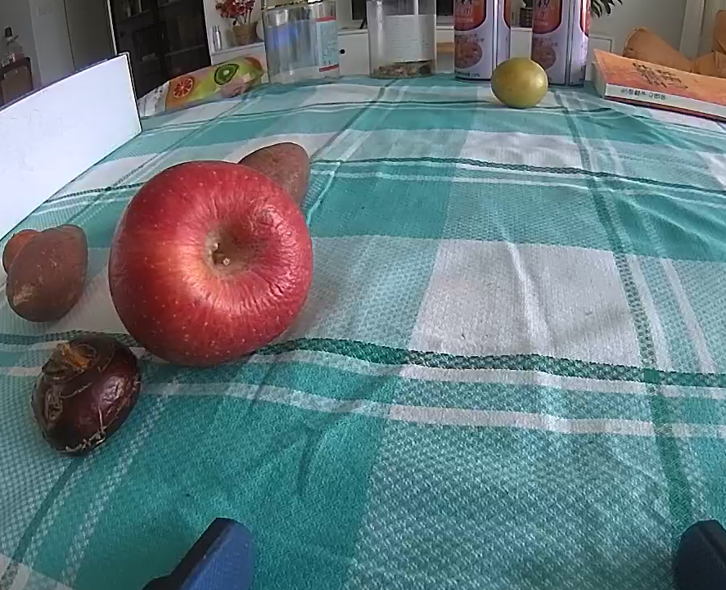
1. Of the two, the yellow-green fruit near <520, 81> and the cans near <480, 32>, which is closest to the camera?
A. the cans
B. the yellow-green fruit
B.
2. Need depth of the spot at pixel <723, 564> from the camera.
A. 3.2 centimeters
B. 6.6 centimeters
B.
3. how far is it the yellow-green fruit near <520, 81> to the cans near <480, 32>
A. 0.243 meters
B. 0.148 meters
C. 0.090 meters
B.
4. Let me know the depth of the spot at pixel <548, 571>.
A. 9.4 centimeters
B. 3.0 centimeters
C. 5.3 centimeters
A.
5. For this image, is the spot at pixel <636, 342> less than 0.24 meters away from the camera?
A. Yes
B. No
A.
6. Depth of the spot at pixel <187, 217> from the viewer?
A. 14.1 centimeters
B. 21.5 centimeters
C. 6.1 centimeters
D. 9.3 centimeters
A.
